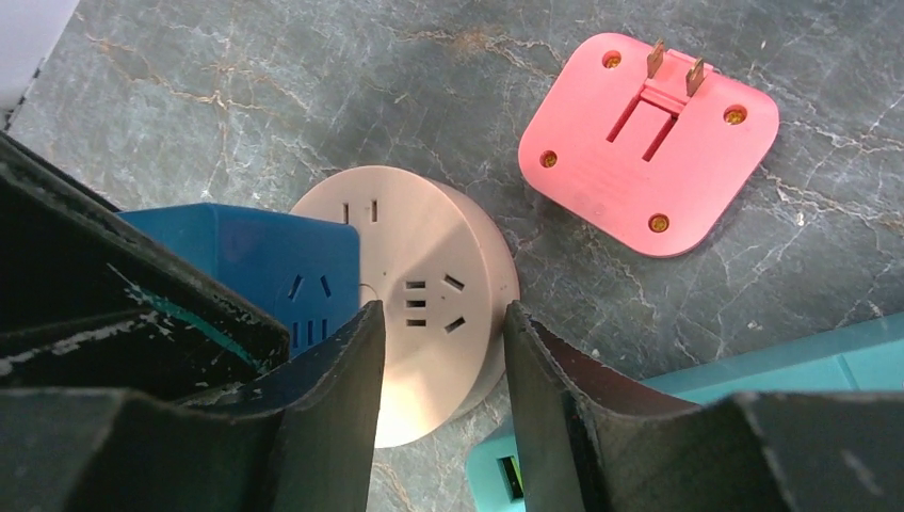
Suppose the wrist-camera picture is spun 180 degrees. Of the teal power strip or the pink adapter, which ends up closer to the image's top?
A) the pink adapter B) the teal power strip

B)

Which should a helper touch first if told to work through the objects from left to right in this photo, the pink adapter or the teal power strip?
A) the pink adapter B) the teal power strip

A)

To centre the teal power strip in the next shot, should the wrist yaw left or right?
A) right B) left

A)

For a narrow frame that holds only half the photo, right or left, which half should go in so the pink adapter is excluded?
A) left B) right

A)

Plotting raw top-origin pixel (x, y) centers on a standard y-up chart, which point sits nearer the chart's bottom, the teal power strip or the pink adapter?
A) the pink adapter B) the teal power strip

A)

